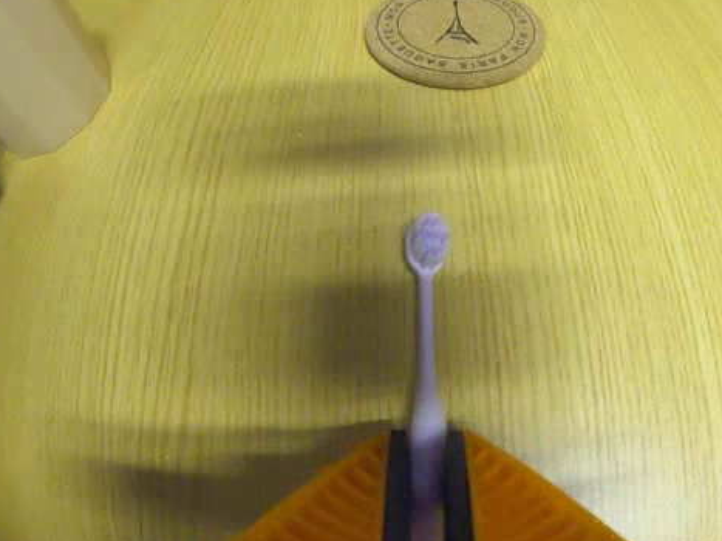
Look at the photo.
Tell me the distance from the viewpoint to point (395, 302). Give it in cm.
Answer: Around 17.7 cm.
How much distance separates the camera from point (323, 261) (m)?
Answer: 0.187 m from the camera.
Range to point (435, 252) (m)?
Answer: Roughly 0.177 m from the viewpoint.
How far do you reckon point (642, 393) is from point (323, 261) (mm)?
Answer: Just about 130 mm.
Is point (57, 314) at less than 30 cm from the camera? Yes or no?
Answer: Yes.
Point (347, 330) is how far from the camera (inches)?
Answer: It's 6.9 in away.
